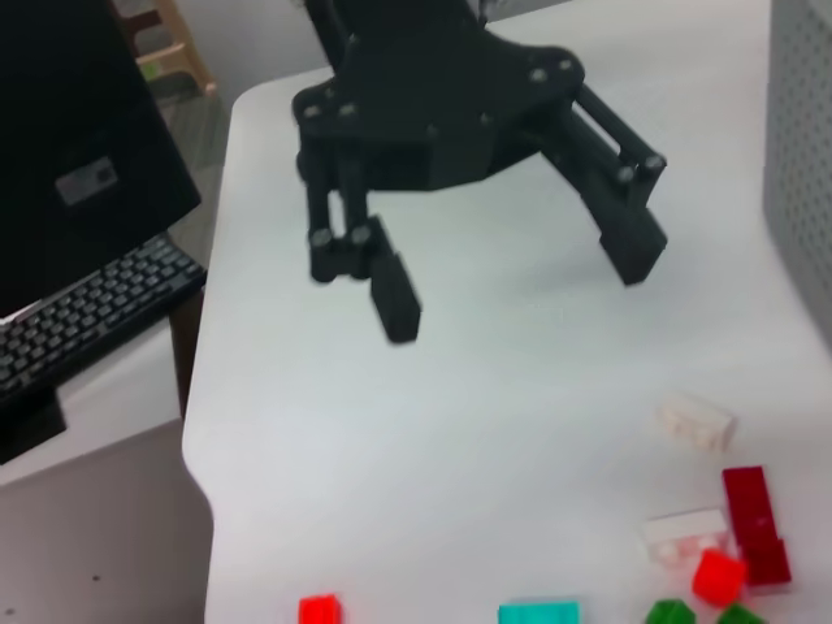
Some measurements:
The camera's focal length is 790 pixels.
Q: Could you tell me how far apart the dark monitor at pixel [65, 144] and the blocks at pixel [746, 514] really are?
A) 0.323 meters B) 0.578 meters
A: B) 0.578 meters
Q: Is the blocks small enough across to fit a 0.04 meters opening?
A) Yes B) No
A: A) Yes
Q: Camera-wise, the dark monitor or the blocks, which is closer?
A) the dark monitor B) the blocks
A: B) the blocks
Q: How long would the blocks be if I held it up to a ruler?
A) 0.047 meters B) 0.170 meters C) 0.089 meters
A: A) 0.047 meters
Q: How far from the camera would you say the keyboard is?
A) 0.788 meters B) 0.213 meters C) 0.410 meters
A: A) 0.788 meters
